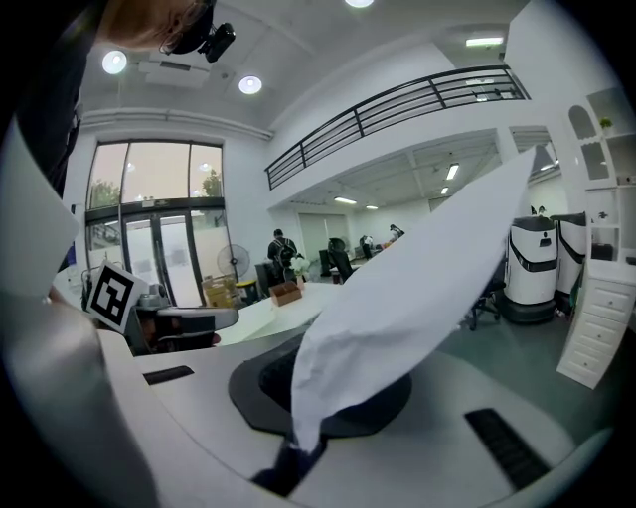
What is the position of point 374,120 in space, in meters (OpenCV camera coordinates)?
(0.908, -2.469, 2.172)

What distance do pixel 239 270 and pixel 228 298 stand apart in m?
0.871

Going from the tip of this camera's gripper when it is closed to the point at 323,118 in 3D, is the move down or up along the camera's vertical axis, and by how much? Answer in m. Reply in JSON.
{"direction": "up", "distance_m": 3.215}

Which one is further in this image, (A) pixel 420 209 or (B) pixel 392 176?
(A) pixel 420 209

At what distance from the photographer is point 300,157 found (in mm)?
3344

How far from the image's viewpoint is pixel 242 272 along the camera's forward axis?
3.462 meters

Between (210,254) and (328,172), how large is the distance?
3.390 metres

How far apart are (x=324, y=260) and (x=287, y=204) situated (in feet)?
8.093

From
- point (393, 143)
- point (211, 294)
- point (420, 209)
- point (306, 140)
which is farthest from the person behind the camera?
point (420, 209)

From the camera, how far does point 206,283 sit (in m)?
2.609

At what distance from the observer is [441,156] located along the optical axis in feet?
7.769

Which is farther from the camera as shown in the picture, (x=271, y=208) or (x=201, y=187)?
(x=271, y=208)

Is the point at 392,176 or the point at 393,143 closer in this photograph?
the point at 393,143

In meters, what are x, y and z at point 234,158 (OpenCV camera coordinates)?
(-2.639, -2.754, 3.524)

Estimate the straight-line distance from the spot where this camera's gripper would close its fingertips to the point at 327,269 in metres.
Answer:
5.635

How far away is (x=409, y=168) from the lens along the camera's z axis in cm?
302.1

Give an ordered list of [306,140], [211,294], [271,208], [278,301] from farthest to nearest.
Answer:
[271,208] → [306,140] → [211,294] → [278,301]

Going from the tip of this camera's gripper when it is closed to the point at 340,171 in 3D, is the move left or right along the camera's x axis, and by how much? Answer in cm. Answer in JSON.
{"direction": "right", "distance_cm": 29.7}

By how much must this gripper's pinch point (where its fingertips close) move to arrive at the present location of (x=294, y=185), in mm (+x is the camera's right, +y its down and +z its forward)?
(-745, -1734, 3364)

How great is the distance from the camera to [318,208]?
612.0 cm

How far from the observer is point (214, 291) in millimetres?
2561

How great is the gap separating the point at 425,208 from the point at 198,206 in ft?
25.547

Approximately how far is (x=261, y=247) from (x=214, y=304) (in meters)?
2.029

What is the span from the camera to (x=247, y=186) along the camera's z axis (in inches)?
152.08

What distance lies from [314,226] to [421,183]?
13.520ft

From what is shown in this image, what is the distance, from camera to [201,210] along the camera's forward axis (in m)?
3.075

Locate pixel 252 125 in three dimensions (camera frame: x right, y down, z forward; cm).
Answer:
(-223.0, -394.7, 352.8)
